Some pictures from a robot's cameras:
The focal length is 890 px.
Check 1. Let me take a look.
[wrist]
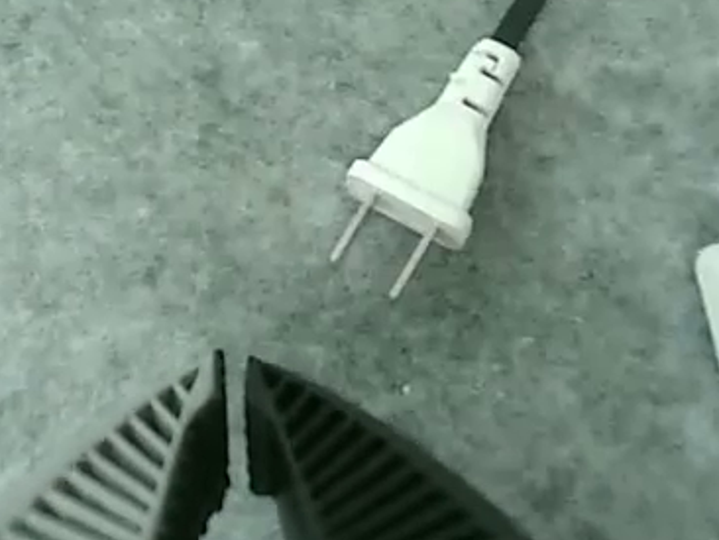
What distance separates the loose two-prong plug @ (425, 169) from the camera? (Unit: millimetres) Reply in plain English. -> 148 mm from the camera.
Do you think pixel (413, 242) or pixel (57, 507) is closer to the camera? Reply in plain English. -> Pixel (57, 507) is nearer the lens.
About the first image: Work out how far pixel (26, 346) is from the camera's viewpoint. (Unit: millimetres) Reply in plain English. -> 156 mm from the camera.
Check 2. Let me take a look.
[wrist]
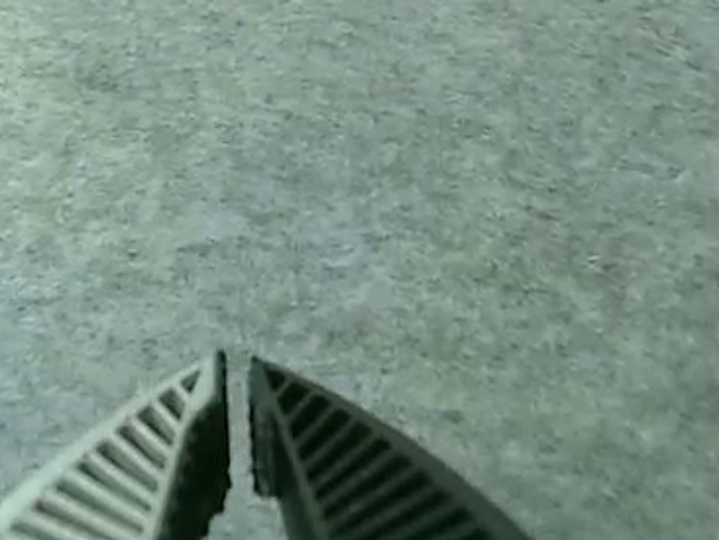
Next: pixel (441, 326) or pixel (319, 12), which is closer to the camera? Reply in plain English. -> Closer: pixel (441, 326)
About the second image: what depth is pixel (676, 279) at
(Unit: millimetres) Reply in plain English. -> Looks like 254 mm.
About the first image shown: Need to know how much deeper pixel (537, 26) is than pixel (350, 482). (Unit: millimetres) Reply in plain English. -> 66 mm, approximately.
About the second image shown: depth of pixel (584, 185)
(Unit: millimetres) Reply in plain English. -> About 274 mm from the camera.
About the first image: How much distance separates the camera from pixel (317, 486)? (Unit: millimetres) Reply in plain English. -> Around 96 mm.
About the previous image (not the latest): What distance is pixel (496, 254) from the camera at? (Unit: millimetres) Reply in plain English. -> 157 mm or so.
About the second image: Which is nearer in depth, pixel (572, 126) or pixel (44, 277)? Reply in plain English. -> Pixel (44, 277) is closer.
